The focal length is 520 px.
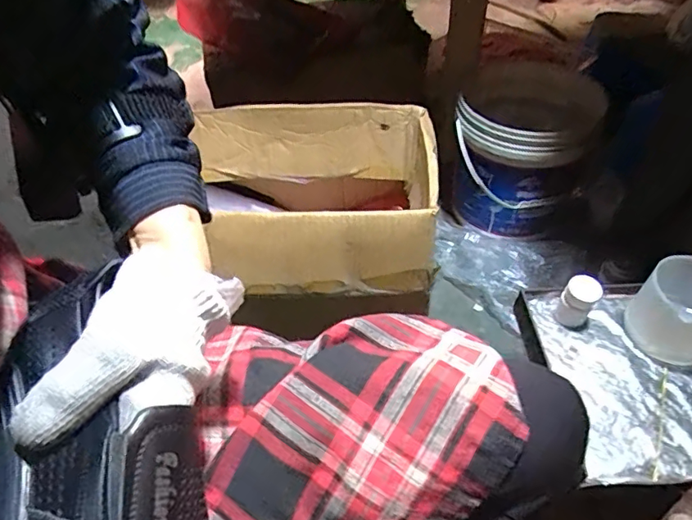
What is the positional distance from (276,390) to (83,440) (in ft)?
0.428

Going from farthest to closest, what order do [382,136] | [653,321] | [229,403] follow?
[382,136]
[653,321]
[229,403]

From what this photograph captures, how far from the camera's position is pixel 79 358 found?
0.238 m

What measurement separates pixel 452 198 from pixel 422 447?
0.798m

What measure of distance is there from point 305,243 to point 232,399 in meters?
0.326

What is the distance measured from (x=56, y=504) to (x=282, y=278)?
0.467 meters

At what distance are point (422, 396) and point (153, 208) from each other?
202 millimetres

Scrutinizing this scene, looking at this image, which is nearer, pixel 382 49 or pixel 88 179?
pixel 88 179

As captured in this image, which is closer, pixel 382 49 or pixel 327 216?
pixel 327 216

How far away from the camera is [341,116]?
84.7 cm

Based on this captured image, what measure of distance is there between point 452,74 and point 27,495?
1.131 m

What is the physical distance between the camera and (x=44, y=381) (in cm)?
23.8

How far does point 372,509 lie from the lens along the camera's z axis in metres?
0.319

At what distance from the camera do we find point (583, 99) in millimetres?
950

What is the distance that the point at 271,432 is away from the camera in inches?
13.04

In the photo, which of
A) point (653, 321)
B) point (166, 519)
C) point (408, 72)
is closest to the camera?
point (166, 519)

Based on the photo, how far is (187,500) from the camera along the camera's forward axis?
245 mm

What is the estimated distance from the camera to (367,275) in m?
0.673

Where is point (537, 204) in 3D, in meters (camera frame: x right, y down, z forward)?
(0.354, -0.102, 0.954)

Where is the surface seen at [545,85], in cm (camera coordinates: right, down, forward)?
(37.6, -32.8, 97.2)

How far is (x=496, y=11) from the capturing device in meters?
1.773

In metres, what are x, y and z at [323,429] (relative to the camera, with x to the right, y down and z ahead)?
(-0.014, 0.107, 0.327)
